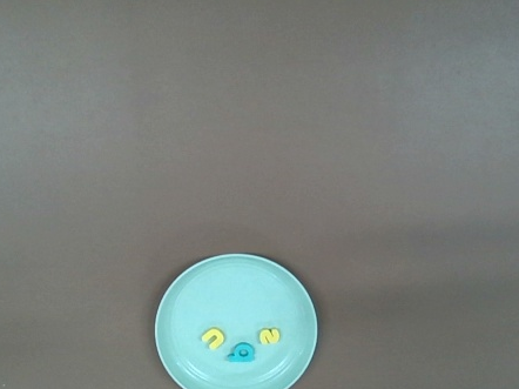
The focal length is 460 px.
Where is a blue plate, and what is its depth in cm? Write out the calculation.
Position in the image: (242, 296)
Endpoints: (155, 330), (316, 330)
Apparent size = 316 - 155 = 161 px
Actual size ≈ 19.8 cm
Depth = focal length × actual size / apparent size = 460 × 19.8 / 161 = 56.6 cm
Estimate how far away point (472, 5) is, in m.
0.508
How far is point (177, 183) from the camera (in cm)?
54.3
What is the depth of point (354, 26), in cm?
51.0
